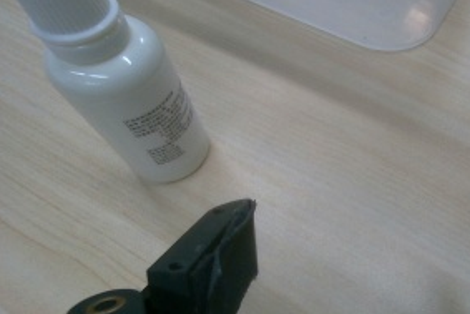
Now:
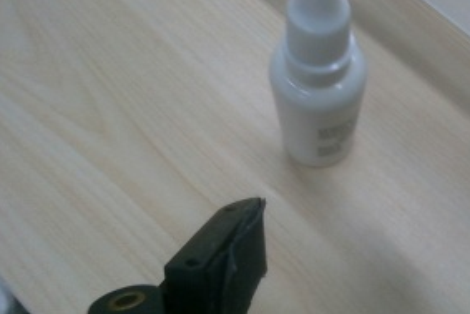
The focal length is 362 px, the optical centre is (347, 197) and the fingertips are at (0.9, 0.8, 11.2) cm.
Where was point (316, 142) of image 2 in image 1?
[138, 143]
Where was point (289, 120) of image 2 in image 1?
[97, 123]
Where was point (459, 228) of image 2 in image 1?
[341, 211]
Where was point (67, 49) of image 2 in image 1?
out of view
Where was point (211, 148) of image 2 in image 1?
[48, 188]
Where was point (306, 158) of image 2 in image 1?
[152, 173]
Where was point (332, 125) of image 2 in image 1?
[140, 113]
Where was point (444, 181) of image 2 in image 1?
[316, 167]
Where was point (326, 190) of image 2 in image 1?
[183, 204]
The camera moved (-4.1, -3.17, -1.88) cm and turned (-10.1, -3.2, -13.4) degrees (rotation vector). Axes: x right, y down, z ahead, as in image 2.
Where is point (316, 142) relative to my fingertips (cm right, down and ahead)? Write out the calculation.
In image 1: (138, 143)
Lens distortion: small
Corrected for the turn = (138, 143) rotated by (10.1, 3.2, 13.4) degrees = (180, 32)
Shift in x = 180 - 316 = -136 px
Pixels from centre = 180 - 347 = -167 px
Depth = (focal length * move right - pixels from centre * move ahead) / shift = (362 * (-4.1) - (-167) * (-1.88)) / (-136) = (-1484.2 - 313.96) / (-136) = -1798.16 / (-136) = 13.2 cm
Right of the camera = (x - centre x) * depth / focal length = (316 - 347) * 13.2 / 362 = -1.1 cm
Down from the camera = (y - centre y) * depth / focal length = (142 - 197) * 13.2 / 362 = -2.0 cm
From the fingertips = (right, down, depth) - fingertips = (-1.1, -2.0, 13.2) - (0.9, 0.8, 11.2) = (-2.0, -2.8, 2.0) cm
Would the fingertips close on that exact spot? no
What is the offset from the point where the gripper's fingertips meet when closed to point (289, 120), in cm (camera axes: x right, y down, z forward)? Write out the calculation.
In image 1: (97, 123)
Lens distortion: small
Corrected for the turn = (97, 123) rotated by (10.1, 3.2, 13.4) degrees = (142, 1)
Shift in x = 142 - 289 = -147 px
Pixels from centre = 142 - 347 = -205 px
Depth = (focal length * move right - pixels from centre * move ahead) / shift = (362 * (-4.1) - (-205) * (-1.88)) / (-147) = (-1484.2 - 385.4) / (-147) = -1869.6 / (-147) = 12.7 cm
Right of the camera = (x - centre x) * depth / focal length = (289 - 347) * 12.7 / 362 = -2.0 cm
Down from the camera = (y - centre y) * depth / focal length = (120 - 197) * 12.7 / 362 = -2.7 cm
From the fingertips = (right, down, depth) - fingertips = (-2.0, -2.7, 12.7) - (0.9, 0.8, 11.2) = (-2.9, -3.5, 1.5) cm
Would the fingertips close on that exact spot? no
